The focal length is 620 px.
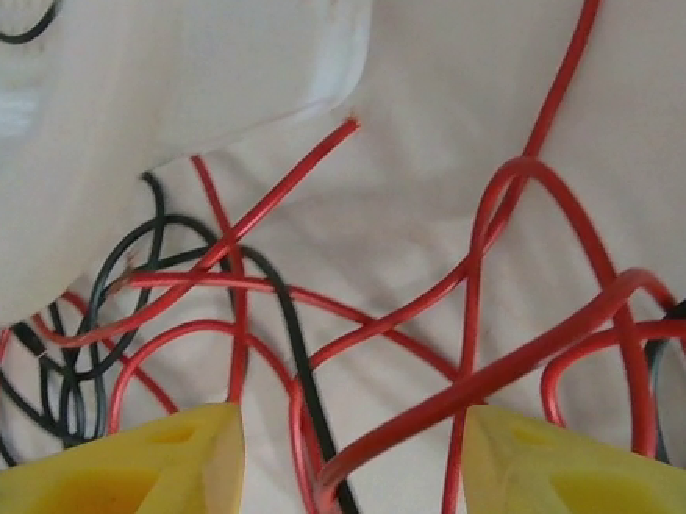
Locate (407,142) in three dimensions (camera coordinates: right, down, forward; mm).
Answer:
(16, -28, 151)

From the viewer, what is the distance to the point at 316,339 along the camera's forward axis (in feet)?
0.556

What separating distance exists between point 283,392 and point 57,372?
0.347 feet

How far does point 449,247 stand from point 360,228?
25 mm

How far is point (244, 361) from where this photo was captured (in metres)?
0.182

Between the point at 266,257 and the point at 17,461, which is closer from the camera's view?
the point at 266,257

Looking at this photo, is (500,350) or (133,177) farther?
(500,350)

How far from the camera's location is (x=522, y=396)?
14.1 cm

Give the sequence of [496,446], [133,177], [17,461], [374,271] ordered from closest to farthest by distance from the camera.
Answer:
1. [133,177]
2. [496,446]
3. [374,271]
4. [17,461]

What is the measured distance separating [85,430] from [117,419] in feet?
0.081

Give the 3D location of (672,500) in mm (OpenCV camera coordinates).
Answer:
(36, 26, 67)

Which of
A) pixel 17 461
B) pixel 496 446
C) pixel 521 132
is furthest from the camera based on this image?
pixel 17 461

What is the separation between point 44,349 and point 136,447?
0.178 metres

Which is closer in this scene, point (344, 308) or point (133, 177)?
point (133, 177)

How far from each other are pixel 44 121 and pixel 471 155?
0.104 metres

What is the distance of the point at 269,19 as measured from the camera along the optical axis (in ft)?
0.305

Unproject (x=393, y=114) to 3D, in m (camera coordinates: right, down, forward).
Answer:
(0.013, -0.036, 0.152)

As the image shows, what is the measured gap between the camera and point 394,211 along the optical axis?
154mm

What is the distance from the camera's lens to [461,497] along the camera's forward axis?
5.95 inches

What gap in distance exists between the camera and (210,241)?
7.23 inches

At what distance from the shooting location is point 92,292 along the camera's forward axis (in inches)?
8.18

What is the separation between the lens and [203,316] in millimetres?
191
